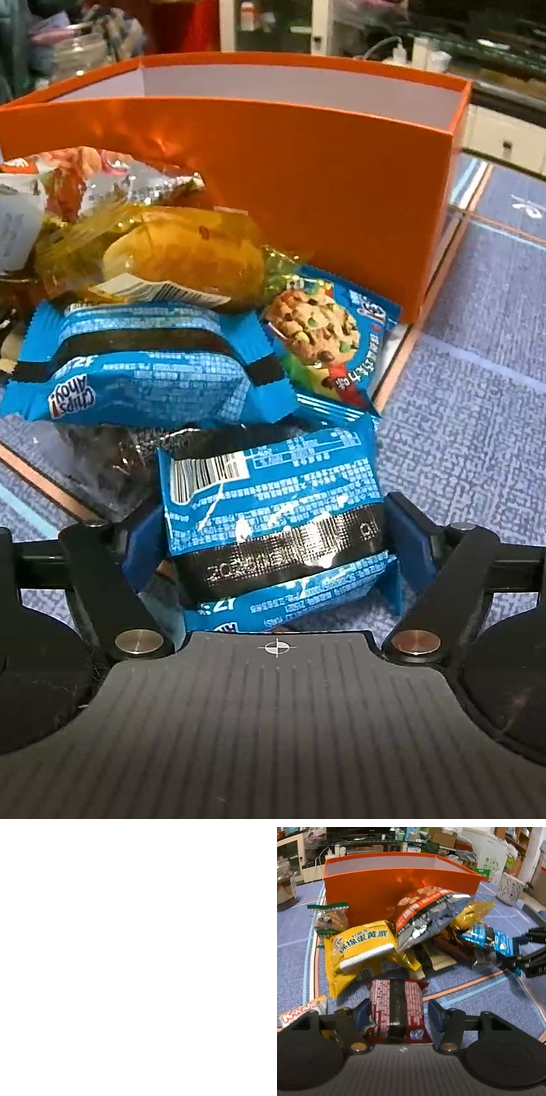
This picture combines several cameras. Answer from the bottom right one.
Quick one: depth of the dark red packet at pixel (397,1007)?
129mm
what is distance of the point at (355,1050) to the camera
55mm
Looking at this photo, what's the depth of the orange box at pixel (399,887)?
209mm
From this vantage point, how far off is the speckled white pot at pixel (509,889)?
421mm
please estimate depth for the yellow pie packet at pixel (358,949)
156mm
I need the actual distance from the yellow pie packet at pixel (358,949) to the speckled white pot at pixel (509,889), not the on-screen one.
541mm
